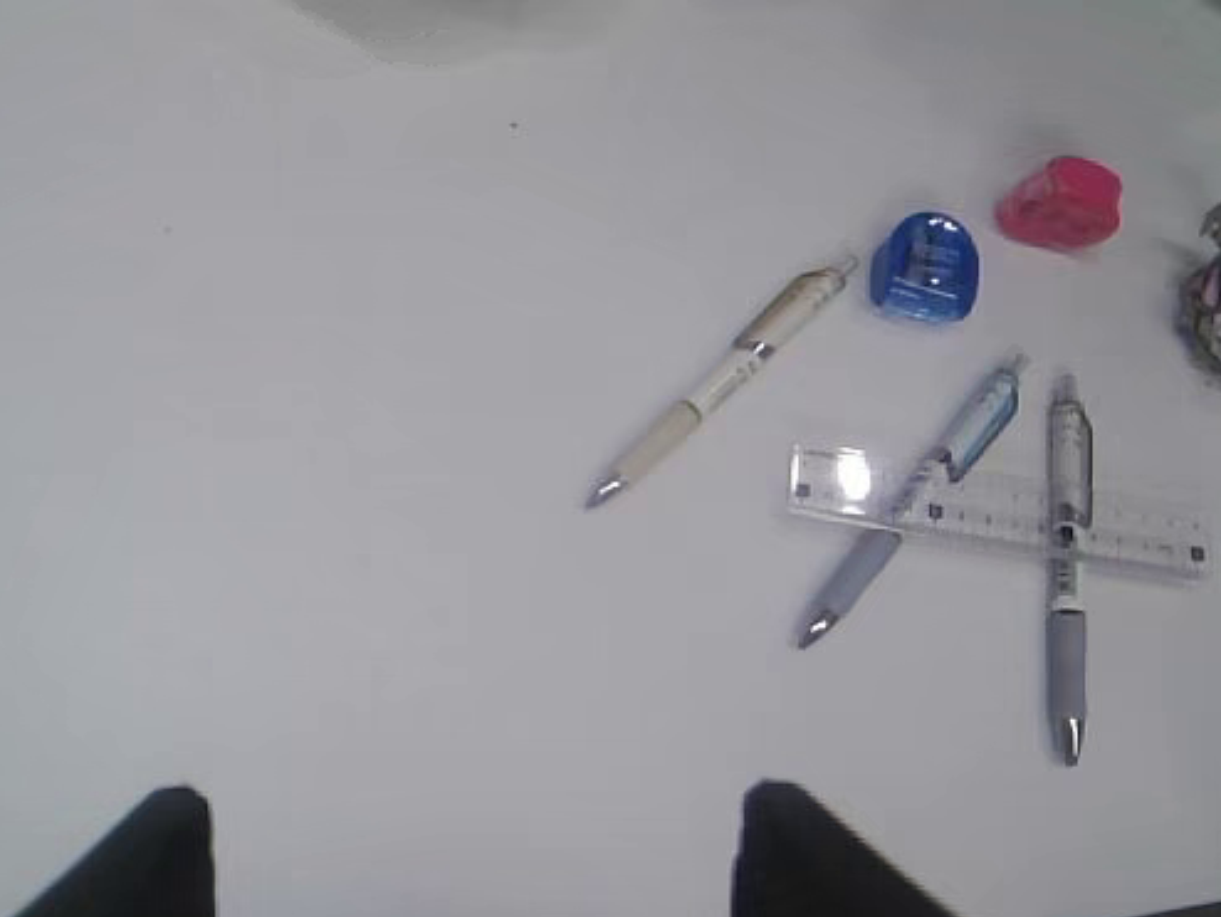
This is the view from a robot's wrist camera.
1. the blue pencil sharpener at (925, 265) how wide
0.039 m.
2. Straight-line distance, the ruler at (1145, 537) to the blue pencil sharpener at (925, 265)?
0.130 m.
